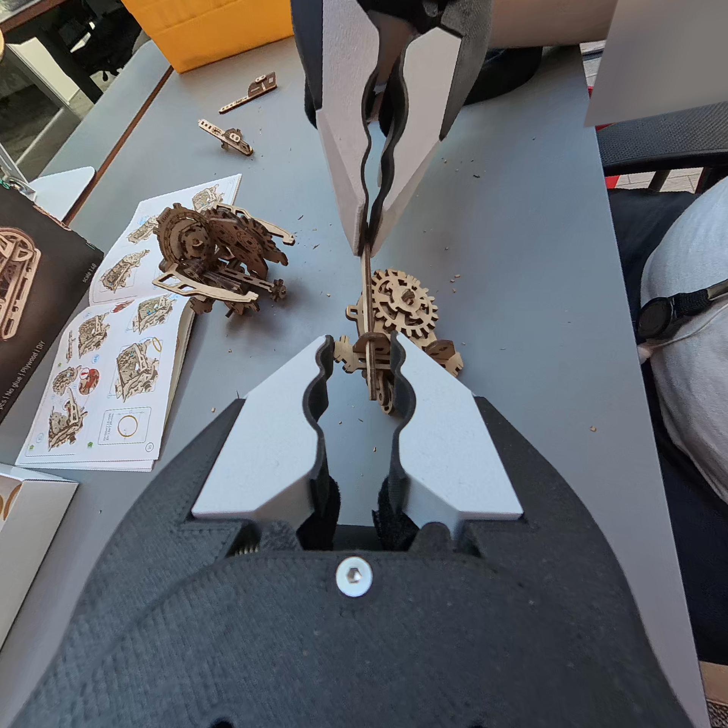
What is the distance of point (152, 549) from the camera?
0.058 meters

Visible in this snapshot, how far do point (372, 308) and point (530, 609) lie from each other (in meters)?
0.127

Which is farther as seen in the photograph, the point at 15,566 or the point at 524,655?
the point at 15,566

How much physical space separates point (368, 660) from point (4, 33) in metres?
2.856

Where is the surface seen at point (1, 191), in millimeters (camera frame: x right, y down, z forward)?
(-305, -145, 257)

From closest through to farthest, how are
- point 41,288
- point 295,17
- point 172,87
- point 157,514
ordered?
point 157,514
point 295,17
point 41,288
point 172,87

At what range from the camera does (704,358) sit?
0.196 m

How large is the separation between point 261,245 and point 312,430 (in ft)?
0.570

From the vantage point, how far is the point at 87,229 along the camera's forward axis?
1.234 ft

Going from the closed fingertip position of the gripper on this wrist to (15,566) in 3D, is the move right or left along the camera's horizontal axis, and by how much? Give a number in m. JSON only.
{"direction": "left", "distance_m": 0.215}

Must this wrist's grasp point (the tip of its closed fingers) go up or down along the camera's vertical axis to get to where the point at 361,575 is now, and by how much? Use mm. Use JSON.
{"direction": "down", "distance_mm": 50}

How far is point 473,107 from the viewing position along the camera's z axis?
27.1cm

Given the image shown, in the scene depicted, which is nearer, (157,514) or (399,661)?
(399,661)

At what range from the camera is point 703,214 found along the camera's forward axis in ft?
0.742

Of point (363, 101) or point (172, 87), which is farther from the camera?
point (172, 87)

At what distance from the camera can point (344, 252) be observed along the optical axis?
243 millimetres

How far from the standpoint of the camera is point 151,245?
0.311 meters

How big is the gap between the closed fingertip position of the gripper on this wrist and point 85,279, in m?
0.343

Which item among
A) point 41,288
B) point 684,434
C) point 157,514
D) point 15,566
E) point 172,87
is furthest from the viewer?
point 172,87

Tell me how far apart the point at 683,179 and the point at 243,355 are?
142.0 cm

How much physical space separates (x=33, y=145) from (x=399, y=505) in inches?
192.60

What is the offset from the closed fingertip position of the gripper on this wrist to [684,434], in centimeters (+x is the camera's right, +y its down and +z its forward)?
(23.3, 6.5, 6.8)

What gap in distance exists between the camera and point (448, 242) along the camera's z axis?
0.219 meters

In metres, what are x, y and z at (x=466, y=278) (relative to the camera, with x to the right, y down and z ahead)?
(0.068, -0.057, 0.203)

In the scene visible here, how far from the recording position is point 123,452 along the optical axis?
218 mm

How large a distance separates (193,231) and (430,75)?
16.8 centimetres

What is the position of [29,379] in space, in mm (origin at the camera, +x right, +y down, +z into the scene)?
(-314, 15, 286)
